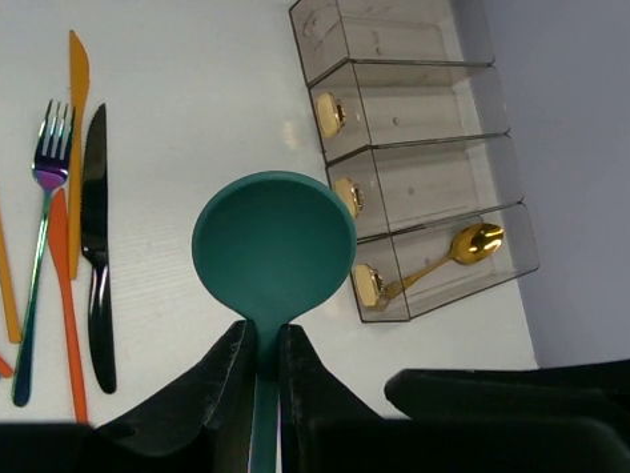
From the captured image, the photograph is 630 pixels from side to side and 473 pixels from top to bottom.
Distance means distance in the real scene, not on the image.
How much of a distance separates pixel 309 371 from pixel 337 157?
0.407m

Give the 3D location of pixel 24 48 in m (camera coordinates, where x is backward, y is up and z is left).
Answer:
(-0.368, 0.134, 0.207)

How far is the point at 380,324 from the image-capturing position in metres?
0.522

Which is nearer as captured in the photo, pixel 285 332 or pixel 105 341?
pixel 285 332

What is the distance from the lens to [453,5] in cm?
62.4

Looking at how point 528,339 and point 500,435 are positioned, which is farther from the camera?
point 528,339

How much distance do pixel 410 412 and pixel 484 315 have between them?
0.483 m

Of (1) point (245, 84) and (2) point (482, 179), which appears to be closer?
(1) point (245, 84)

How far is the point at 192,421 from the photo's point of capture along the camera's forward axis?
0.249 ft

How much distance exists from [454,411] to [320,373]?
78 mm

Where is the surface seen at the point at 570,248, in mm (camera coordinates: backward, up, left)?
(-665, -16, -319)

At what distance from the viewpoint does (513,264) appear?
0.628 m

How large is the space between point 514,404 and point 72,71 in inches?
14.80

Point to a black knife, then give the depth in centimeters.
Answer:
(96, 240), 37.3 centimeters

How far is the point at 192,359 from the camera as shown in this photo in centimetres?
40.2

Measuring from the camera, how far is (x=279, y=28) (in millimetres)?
507

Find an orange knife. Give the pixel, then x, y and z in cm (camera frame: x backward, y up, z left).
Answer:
(77, 93), at (-38.4, 10.6, 17.6)

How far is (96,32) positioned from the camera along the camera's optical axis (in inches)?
15.79

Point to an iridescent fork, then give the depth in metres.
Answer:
(40, 240), 0.350 metres

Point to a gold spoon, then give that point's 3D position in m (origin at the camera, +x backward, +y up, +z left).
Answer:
[453, 251], at (-0.592, -0.017, -0.155)

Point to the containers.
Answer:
(400, 63)

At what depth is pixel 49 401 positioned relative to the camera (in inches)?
13.26

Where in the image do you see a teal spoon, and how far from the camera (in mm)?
(273, 247), 131 mm
